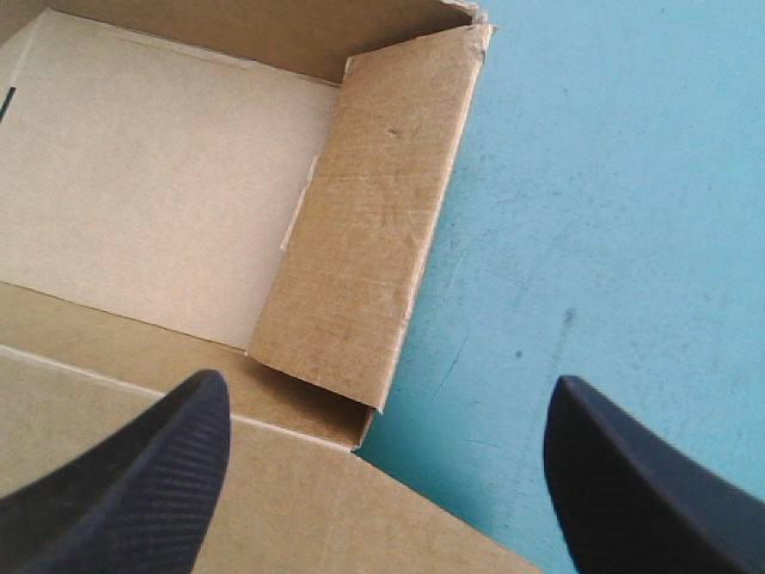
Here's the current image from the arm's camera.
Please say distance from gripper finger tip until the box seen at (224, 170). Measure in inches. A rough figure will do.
Around 11 in.
